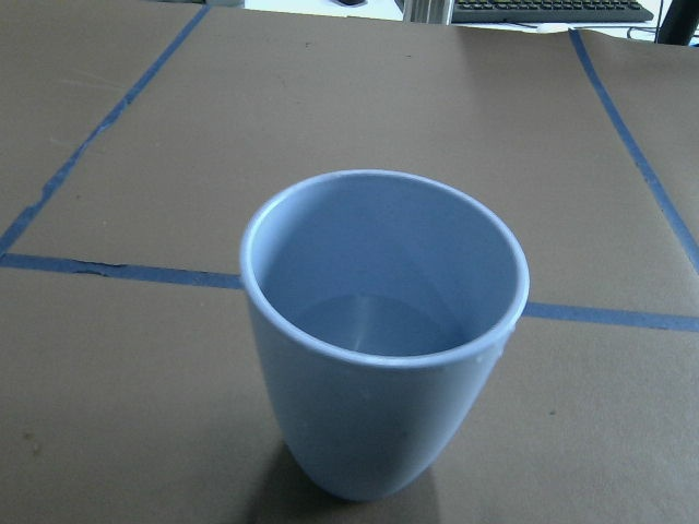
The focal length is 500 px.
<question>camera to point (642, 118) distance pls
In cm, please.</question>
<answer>It's 42.9 cm away.</answer>
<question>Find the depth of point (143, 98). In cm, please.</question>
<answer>About 40.9 cm from the camera.</answer>
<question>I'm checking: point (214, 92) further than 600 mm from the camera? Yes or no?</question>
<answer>no</answer>
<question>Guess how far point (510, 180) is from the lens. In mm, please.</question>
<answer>354 mm, roughly.</answer>
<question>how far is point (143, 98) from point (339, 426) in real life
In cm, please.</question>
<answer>Around 36.2 cm.</answer>
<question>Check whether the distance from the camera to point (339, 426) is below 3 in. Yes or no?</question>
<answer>no</answer>
